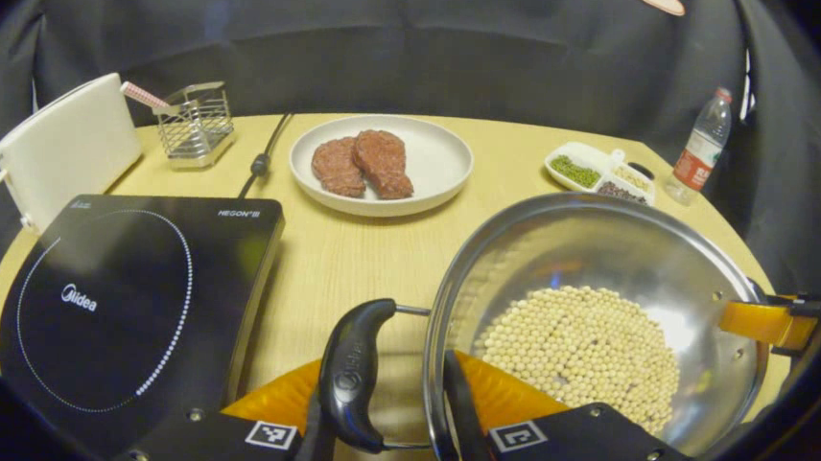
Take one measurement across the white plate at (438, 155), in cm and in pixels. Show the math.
True span ≈ 21.5 cm
Edges: (291, 165), (472, 165)
Span in the image = 472 − 291 = 181 px
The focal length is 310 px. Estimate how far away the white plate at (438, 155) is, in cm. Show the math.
Distance = focal length × true span / span in the image = 310 × 21.5 / 181 = 36.8 cm
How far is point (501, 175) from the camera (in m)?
0.386
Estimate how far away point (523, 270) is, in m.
0.203
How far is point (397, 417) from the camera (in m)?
0.154
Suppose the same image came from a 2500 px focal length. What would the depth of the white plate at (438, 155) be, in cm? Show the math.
Distance = focal length × true span / span in the image = 2500 × 21.5 / 181 = 297.0 cm
